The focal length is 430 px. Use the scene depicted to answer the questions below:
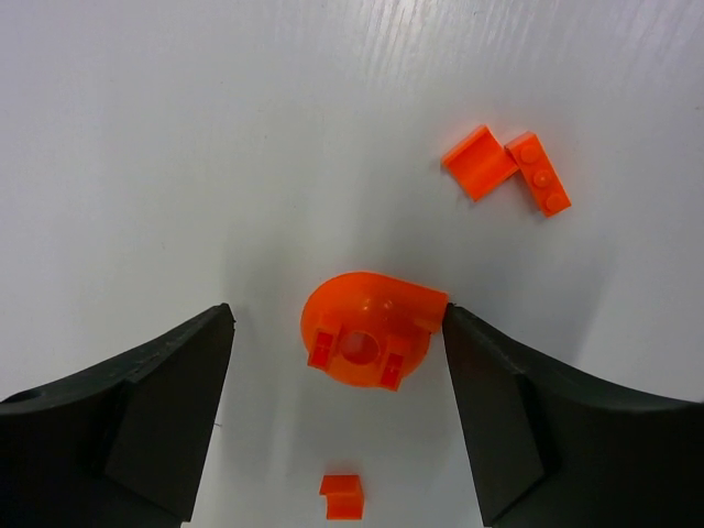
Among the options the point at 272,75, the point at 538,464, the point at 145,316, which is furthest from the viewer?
the point at 145,316

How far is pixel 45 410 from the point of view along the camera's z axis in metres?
0.062

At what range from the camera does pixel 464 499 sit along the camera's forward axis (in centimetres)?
17.9

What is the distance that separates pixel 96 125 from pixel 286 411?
12.6 centimetres

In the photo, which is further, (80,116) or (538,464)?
(80,116)

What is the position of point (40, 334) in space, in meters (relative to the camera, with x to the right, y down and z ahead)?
(-0.134, 0.030, 0.181)

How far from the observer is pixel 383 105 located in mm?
127

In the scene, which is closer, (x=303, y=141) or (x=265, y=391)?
(x=303, y=141)

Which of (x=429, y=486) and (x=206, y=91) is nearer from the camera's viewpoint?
(x=206, y=91)

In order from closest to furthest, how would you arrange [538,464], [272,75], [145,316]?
[538,464], [272,75], [145,316]

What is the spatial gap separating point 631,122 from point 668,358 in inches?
3.12

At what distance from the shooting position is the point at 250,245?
5.95 inches

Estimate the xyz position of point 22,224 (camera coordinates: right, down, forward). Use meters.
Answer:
(-0.127, -0.015, 0.162)

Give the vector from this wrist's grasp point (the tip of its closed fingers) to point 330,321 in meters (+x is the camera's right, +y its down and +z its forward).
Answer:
(-0.002, 0.000, -0.008)

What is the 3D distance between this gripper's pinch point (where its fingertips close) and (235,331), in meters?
0.043

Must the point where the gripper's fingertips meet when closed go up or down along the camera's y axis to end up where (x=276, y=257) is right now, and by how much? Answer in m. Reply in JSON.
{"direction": "up", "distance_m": 0.021}

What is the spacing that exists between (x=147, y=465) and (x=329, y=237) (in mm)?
83

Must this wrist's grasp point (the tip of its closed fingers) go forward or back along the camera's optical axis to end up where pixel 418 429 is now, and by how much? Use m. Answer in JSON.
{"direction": "forward", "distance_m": 0.020}

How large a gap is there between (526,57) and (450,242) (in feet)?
0.186

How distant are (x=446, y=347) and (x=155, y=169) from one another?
0.379ft

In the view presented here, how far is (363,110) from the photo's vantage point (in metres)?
0.129

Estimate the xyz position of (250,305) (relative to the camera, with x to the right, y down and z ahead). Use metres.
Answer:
(-0.039, 0.015, 0.160)

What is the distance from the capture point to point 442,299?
14.4cm

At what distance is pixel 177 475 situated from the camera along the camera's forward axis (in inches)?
4.10

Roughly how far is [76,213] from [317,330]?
100 millimetres

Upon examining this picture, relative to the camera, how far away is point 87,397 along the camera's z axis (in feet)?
0.237

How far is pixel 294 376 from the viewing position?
16.9 cm
